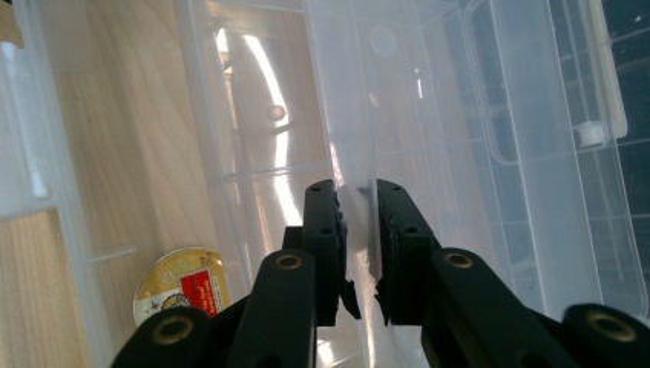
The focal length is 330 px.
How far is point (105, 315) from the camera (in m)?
0.215
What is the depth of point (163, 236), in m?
0.237
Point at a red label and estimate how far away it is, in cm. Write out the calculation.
Position in the image: (195, 282)
Edge pixels: (187, 298), (212, 292)
Apparent span = √((212 − 187)² + (298 − 292)²) = 26 px
Real span ≈ 1.6 cm
Distance from the camera = focal length × real span ÷ apparent span = 330 × 1.6 ÷ 26 = 20.3 cm
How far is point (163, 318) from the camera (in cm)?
5.9
